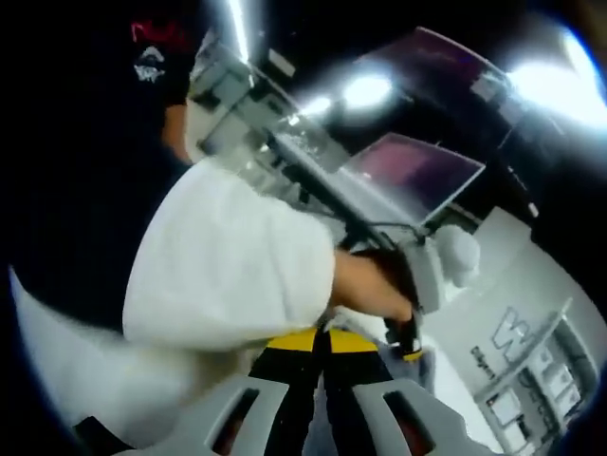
The point at [388, 310] — depth? A rough figure will do. Write numbers in words. One hundred sixty-eight millimetres
The point at [291, 159] — depth? A rough figure will do. Write numbers in words. Two hundred two millimetres
The point at [420, 178] — depth? A rough figure will do. Write numbers in words. Three hundred fifty-six millimetres
The point at [378, 171] — depth? A rough figure will do. Write numbers in words. Four hundred fifty millimetres
The point at [403, 164] — depth? A rough figure will do. Write numbers in words. Four hundred twelve millimetres
The point at [448, 278] — depth? A rough figure will do. Write numbers in words. One hundred fifty-five millimetres
So how far away from us is the point at [416, 315] in this picture? A rough figure will do. Write numbers in words. One hundred seventy-two millimetres
how far is it the point at [388, 310] to the point at [420, 178]
A rough figure will do. Write numbers in words. Three hundred millimetres
